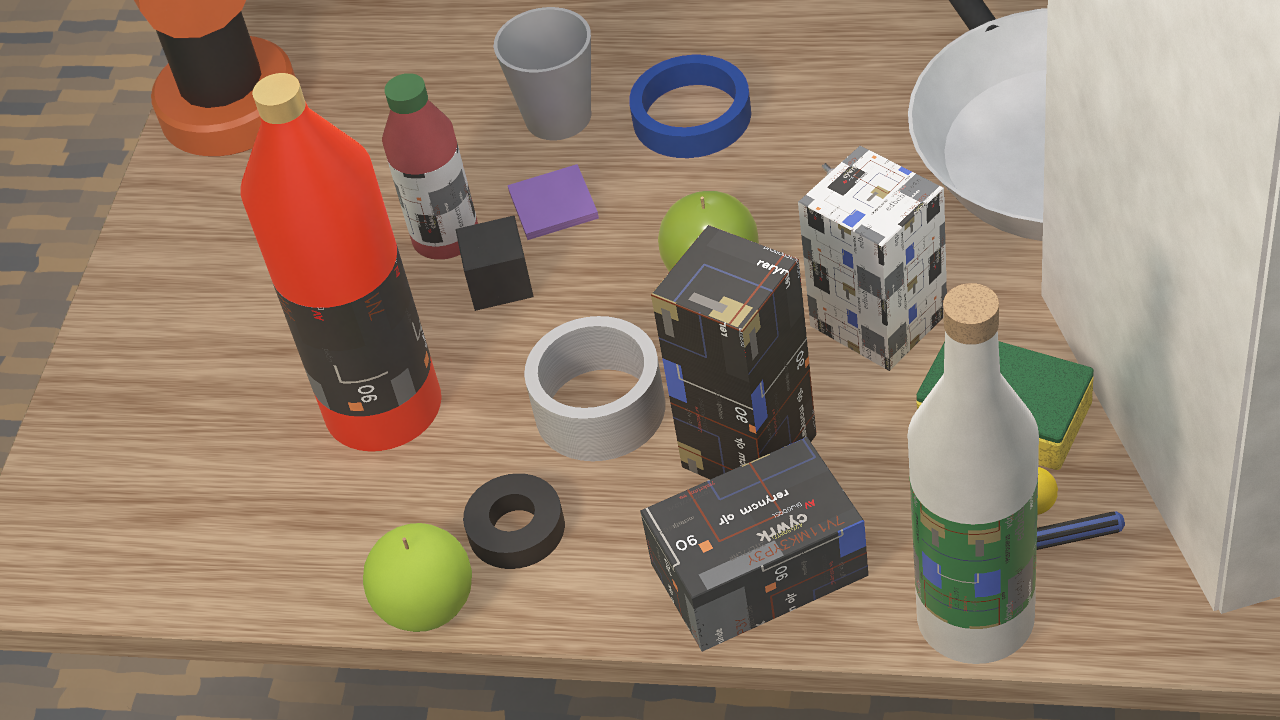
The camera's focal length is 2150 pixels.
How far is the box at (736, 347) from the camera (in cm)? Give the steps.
Real span ≈ 15.9 cm
Opposite edges: (715, 227), (756, 458)
Span in the image = √((756 - 715)² + (458 - 227)²) = 235 px
Depth = focal length × real span / span in the image = 2150 × 15.9 / 235 = 145.5 cm
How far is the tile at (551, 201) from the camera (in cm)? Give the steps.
Real span ≈ 5.8 cm
Opposite edges: (517, 212), (588, 191)
Span in the image = √((588 - 517)² + (212 - 191)²) = 74 px
Depth = focal length × real span / span in the image = 2150 × 5.8 / 74 = 168.5 cm
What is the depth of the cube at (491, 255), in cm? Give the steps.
Real span ≈ 6.3 cm
Opposite edges: (484, 222), (503, 303)
Span in the image = √((503 - 484)² + (303 - 222)²) = 83 px
Depth = focal length × real span / span in the image = 2150 × 6.3 / 83 = 163.2 cm
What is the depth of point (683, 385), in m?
1.43
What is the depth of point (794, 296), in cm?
139.0
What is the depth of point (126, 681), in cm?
255.1
